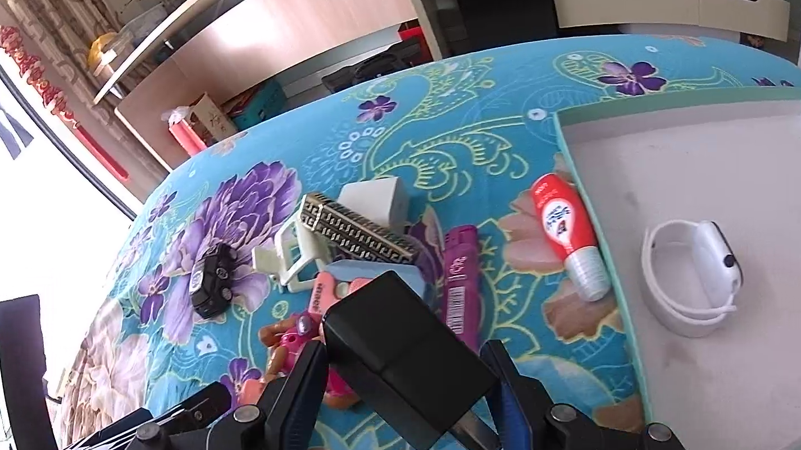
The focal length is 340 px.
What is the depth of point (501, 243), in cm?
19.4
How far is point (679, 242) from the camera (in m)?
0.138
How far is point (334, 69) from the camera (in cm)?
147.2
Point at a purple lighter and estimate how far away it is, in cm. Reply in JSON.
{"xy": [463, 252], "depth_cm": 18.9}
